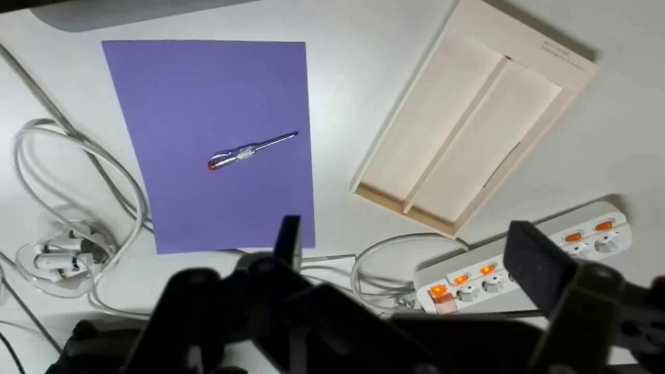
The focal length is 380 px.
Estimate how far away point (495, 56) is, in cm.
46.4
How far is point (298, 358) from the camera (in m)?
0.099
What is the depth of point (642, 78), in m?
0.476
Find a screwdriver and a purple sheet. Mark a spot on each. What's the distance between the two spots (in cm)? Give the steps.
Screwdriver: at (253, 151), depth ~ 54.6 cm
Purple sheet: at (243, 208), depth ~ 60.0 cm
Offset in the image plane ~ 8.8 cm
Depth offset = 60.0 - 54.6 = 5.4 cm
Total distance = sqrt(offset in the image plane**2 + depth offset**2) = sqrt(8.8**2 + 5.4**2) = 10.3 cm
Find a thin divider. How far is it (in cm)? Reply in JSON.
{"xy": [453, 134], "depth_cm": 51.1}
